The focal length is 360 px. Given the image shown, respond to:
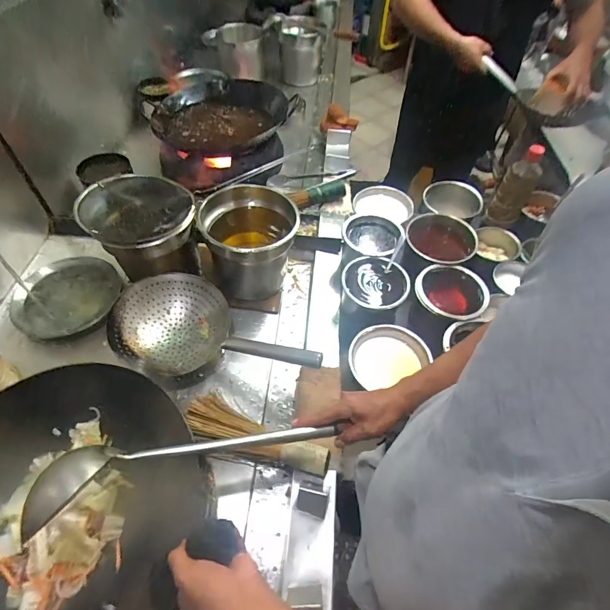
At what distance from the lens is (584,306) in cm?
22.1

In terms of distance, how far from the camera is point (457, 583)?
0.259 meters

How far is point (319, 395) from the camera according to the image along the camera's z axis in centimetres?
77.0

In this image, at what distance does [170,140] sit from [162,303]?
2.011 ft

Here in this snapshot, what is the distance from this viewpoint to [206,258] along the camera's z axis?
1005 millimetres

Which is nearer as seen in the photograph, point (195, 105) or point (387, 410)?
point (387, 410)

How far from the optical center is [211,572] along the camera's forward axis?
1.335 feet

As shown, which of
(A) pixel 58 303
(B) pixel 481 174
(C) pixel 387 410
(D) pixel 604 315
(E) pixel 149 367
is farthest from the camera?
(B) pixel 481 174

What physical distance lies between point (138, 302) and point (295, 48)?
1481 millimetres

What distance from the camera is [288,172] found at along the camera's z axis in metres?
1.245

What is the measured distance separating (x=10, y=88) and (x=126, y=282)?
0.527m

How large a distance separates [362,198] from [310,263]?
0.846ft

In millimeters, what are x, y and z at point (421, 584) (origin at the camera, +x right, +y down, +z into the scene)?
(99, 237, 307)

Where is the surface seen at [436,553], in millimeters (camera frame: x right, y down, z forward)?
(103, 194, 284)

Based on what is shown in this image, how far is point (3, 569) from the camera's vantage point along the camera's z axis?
531 millimetres

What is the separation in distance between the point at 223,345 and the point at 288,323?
0.204m

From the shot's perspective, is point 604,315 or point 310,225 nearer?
point 604,315

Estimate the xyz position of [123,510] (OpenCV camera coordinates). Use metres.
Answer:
(-0.298, 0.337, 0.592)

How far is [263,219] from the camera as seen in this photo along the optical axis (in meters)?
1.001

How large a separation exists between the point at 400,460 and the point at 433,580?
0.111 meters

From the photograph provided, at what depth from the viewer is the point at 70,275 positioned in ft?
3.023

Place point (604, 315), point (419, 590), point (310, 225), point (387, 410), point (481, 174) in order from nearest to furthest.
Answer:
point (604, 315), point (419, 590), point (387, 410), point (310, 225), point (481, 174)

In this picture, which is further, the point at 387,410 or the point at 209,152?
the point at 209,152
